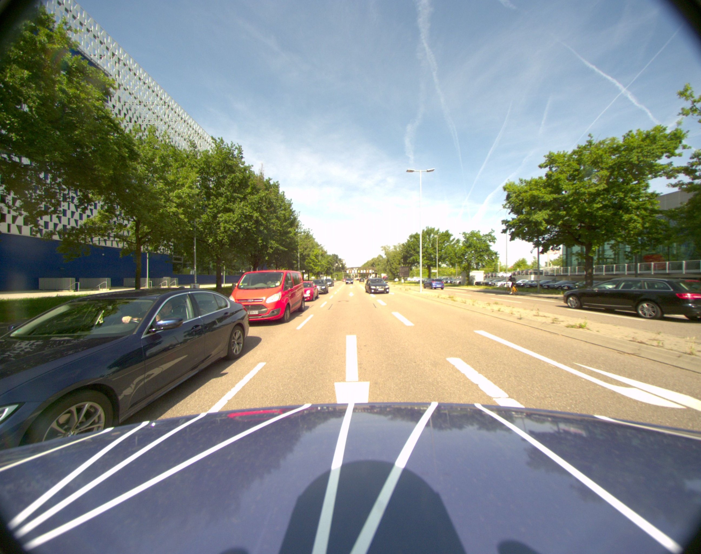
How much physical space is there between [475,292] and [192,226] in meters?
29.0

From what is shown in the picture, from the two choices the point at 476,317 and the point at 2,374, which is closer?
the point at 2,374

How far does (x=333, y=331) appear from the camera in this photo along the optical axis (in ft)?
25.4

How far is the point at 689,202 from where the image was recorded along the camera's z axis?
11.6 meters

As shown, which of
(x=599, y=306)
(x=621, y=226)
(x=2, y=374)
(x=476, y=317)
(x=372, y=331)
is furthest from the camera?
(x=621, y=226)

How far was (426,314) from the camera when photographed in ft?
33.9

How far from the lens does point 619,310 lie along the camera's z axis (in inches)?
373

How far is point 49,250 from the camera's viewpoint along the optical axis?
22.8m

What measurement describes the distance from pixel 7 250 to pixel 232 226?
1746 centimetres

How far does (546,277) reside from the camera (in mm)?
50763

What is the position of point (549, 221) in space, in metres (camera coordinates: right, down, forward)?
(14.67, -4.28, 18.25)

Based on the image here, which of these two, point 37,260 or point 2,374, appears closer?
point 2,374

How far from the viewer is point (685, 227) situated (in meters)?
11.4

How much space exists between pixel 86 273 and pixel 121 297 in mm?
12282

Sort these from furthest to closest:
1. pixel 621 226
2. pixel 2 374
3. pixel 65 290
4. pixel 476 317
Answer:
pixel 65 290
pixel 621 226
pixel 476 317
pixel 2 374

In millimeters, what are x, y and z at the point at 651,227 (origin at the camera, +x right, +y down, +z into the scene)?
(18724, -3287, 15392)

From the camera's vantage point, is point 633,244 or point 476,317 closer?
point 476,317

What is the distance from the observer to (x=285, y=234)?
118 ft

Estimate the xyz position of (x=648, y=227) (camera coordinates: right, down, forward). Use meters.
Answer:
(17.73, -3.13, 14.70)

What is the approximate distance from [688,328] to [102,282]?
43344 millimetres

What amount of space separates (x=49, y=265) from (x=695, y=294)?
41.8 metres

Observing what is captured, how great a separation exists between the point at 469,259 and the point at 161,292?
38744 mm

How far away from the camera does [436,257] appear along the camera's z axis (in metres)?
62.6
